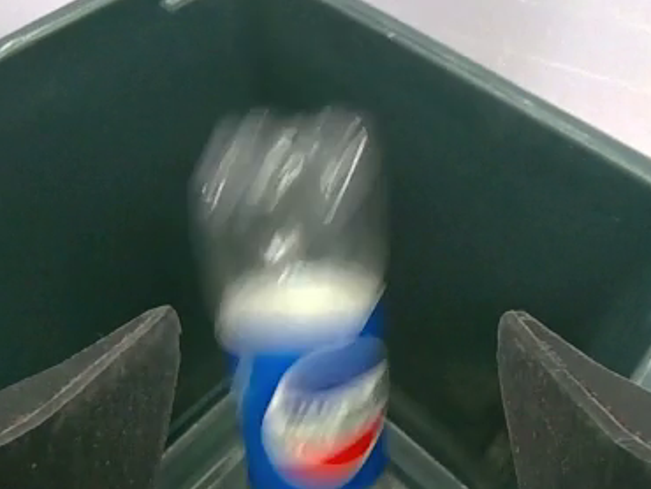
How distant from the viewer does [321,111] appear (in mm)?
342

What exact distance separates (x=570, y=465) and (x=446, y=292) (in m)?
0.27

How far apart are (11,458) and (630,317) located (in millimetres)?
221

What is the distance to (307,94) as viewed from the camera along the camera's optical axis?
0.34 meters

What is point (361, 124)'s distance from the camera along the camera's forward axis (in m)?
0.33

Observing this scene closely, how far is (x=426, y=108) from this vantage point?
28.6 cm

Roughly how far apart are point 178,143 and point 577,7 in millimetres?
236

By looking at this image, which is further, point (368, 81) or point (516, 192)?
point (368, 81)

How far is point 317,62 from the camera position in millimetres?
321

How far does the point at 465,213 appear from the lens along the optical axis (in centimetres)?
31.0

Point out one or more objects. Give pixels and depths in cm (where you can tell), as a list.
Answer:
- blue-labelled plastic bottle [301,410]
- bin [13,215]: 31.7 cm

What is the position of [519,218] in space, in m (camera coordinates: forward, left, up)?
(0.286, -0.082, 0.011)

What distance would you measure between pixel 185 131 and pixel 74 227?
73mm

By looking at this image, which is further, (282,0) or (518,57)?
(518,57)

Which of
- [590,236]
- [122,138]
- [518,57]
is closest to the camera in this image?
[590,236]

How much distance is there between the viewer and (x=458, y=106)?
273mm

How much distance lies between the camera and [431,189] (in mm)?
317

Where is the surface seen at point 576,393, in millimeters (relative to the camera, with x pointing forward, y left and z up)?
(94, -35, -21)
